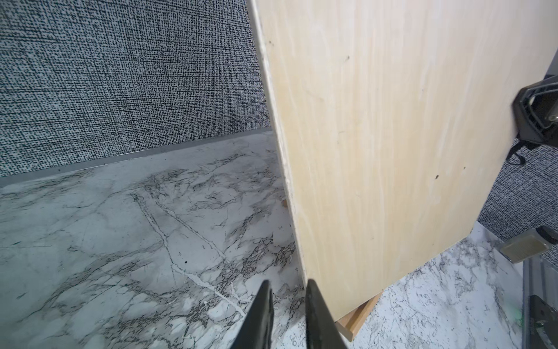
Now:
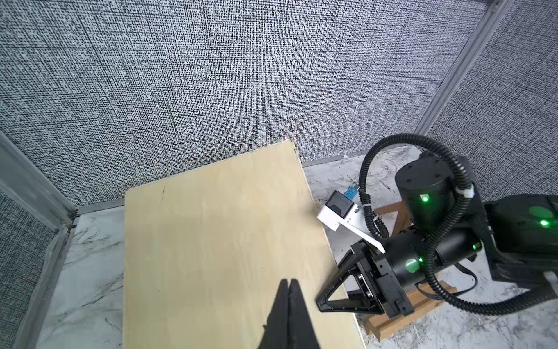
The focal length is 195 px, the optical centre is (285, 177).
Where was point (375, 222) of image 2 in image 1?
moved
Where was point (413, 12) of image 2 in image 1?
out of view
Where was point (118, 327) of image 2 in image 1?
out of view
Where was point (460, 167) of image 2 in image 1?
moved
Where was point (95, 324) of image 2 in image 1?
out of view
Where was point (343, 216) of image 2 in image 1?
moved
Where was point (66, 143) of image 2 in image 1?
out of view
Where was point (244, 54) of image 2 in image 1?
out of view
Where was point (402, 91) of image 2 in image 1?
hidden
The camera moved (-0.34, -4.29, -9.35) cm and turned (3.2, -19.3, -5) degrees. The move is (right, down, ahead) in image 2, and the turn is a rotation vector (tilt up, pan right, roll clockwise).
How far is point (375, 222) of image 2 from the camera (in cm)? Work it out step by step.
Match in image 1: it moved, so can't triangulate
Depth by eye ≈ 25.5 cm
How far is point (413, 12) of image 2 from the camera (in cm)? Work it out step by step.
Match in image 1: out of view, so can't triangulate
Depth by eye ≈ 49.5 cm
